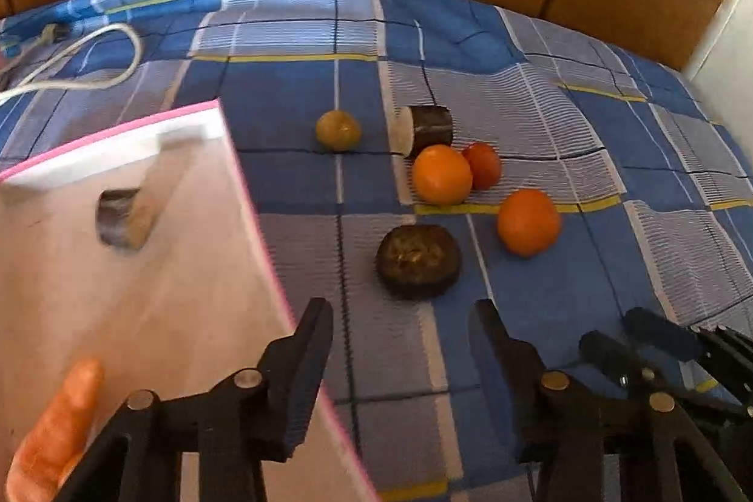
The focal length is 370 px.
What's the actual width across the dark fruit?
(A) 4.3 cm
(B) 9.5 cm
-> A
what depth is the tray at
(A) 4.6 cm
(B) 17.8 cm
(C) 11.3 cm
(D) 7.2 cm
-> B
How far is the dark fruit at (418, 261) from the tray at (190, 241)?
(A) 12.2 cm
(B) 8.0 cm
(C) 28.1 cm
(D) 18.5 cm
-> A
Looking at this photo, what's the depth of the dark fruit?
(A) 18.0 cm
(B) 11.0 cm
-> A
